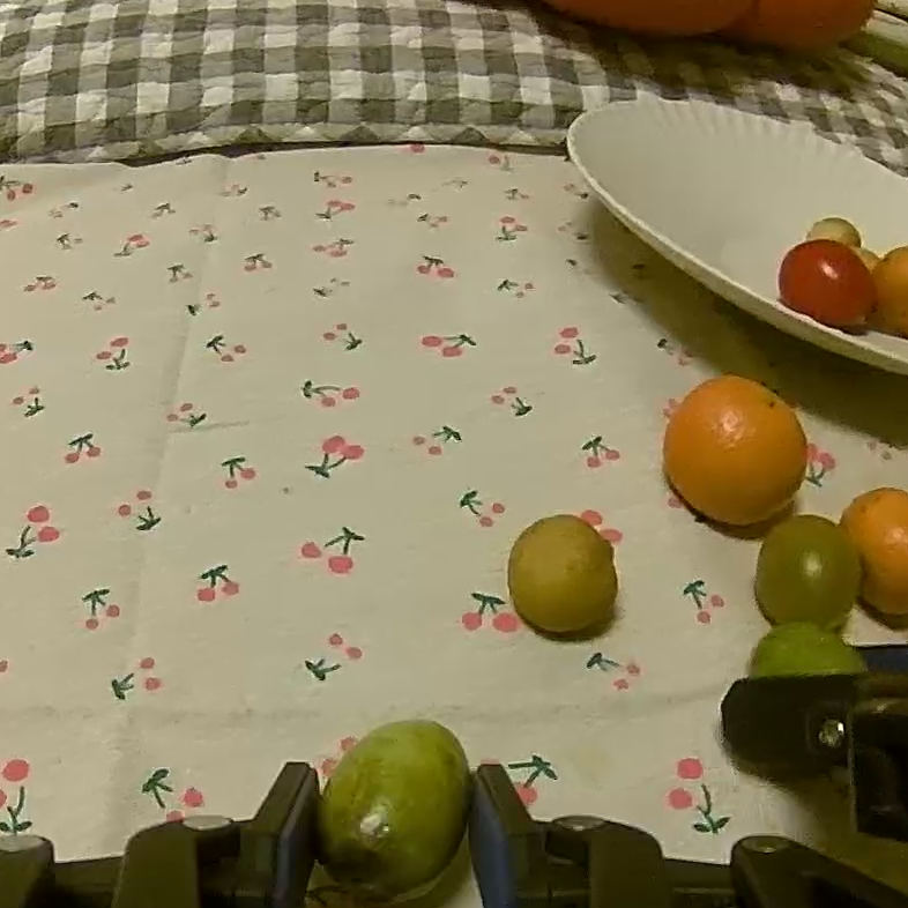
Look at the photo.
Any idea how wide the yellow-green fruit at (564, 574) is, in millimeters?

25 mm

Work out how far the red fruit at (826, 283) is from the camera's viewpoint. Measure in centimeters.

27 cm

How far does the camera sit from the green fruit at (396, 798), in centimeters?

14 cm

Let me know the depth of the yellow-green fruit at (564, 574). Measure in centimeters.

19 cm

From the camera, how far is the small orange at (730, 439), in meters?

0.21 m

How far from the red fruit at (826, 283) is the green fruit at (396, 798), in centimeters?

25 cm

